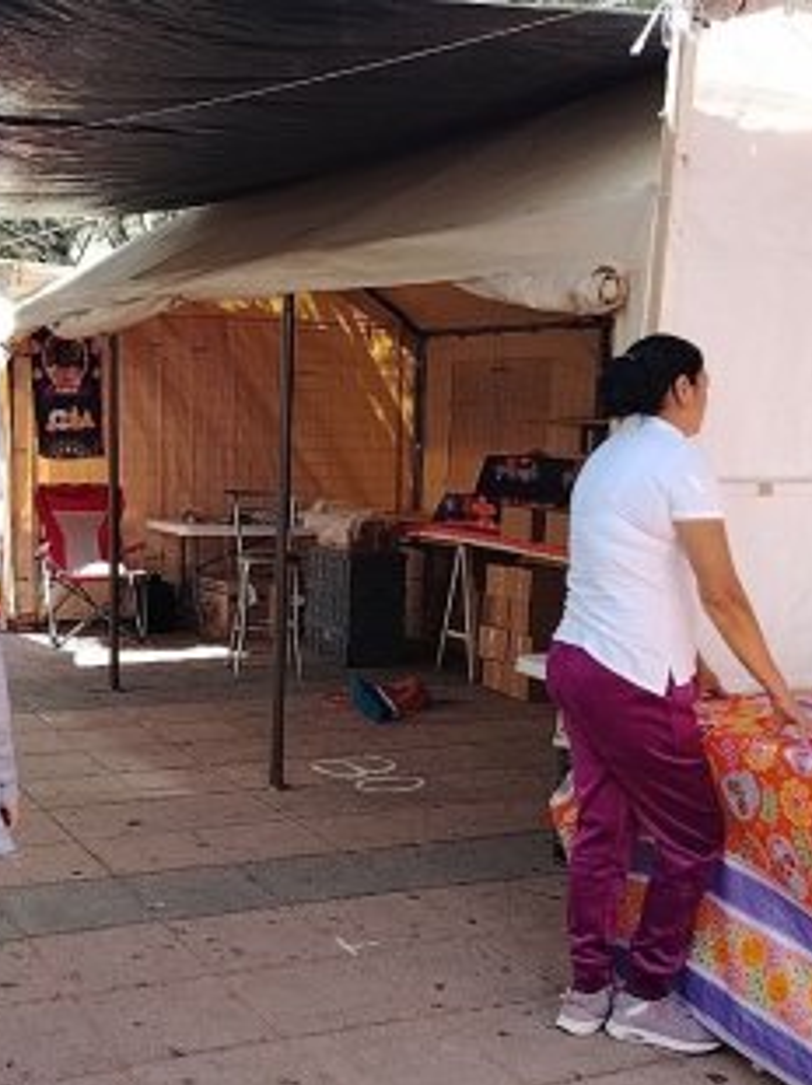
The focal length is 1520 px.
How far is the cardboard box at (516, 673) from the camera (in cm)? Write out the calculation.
Opposite edges: (480, 676), (544, 676)
Actual size ≈ 34.7 cm
Size in the image = 544 - 480 = 64 px
Depth = focal length * actual size / size in the image = 1520 * 34.7 / 64 = 824.1 cm
